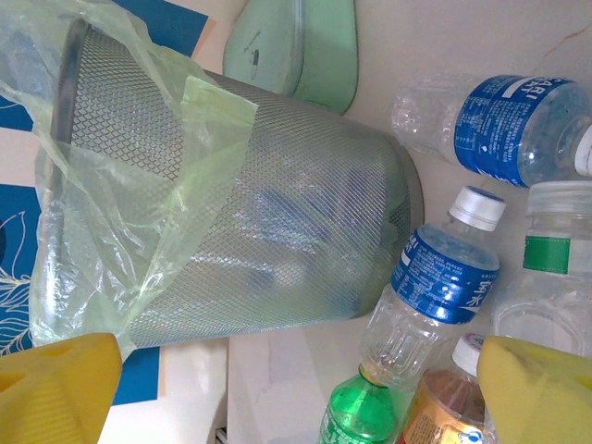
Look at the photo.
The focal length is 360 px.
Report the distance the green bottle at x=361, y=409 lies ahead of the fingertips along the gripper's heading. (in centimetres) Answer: 13.8 cm
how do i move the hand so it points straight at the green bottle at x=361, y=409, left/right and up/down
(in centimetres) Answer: right 5.5 cm, down 21.3 cm
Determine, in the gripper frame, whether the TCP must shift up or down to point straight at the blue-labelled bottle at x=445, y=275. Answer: down
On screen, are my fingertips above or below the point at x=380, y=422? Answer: above
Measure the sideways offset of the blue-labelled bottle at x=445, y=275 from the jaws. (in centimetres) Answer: right 9.7 cm
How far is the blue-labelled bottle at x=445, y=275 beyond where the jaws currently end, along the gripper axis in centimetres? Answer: 12.9 cm
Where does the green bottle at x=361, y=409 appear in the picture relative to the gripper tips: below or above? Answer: below
